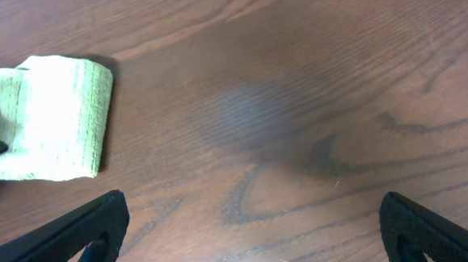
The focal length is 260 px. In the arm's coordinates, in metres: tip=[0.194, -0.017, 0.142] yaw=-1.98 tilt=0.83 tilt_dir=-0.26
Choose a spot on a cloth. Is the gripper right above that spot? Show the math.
Cloth: at (52, 92)
Going straight down, the gripper lands at: (276, 219)
Offset right in the picture ≈ -0.229 m
Offset up in the picture ≈ 0.121 m
Picture right, in the arm's axes = (cos(yaw), sin(yaw)) = (cos(-1.98), sin(-1.98)) = (-0.398, -0.917)
Picture up, in the arm's axes = (-sin(yaw), cos(yaw)) = (0.917, -0.398)
Move = offset right × picture right + offset up × picture up = -0.229 × (-0.398, -0.917) + 0.121 × (0.917, -0.398) = (0.202, 0.162) m
New position = tip + move = (0.194, -0.017) + (0.202, 0.162) = (0.396, 0.145) m
Length of the move = √(0.202² + 0.162²) = 0.259 m
Lined up (within 0.02 m)? 0.259 ≥ 0.02, so no
